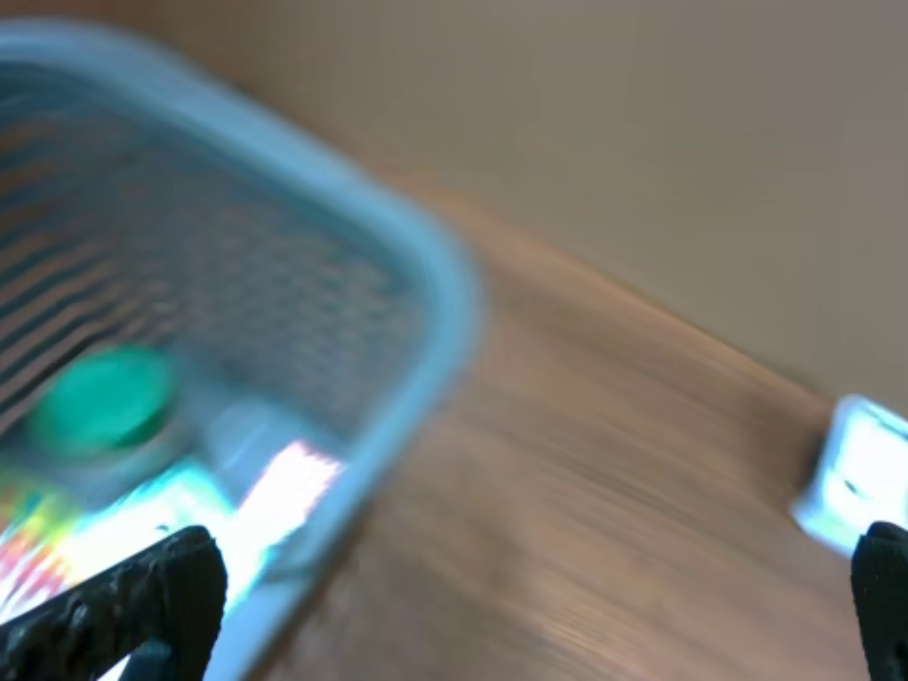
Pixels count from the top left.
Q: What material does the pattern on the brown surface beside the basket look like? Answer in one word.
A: Wood
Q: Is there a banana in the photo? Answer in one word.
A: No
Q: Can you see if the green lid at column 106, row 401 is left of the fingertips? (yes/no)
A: yes
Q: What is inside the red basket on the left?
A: The basket is blue, not red, and it holds a round green item and some brightly lit colourful items.
